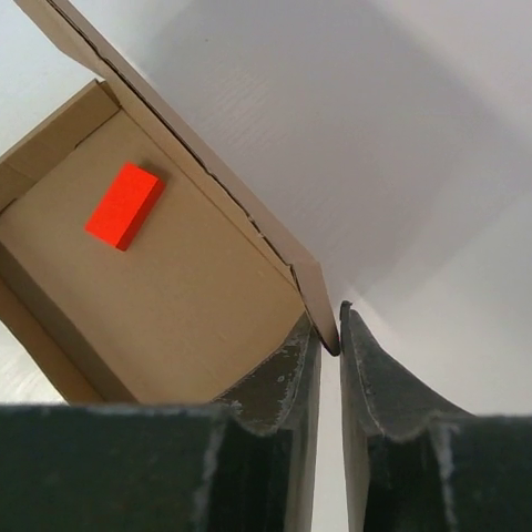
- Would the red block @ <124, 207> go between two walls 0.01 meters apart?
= No.
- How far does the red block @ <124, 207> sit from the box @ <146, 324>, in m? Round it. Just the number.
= 0.07
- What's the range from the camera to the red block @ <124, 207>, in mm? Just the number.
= 290
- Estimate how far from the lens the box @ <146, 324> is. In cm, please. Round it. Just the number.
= 29
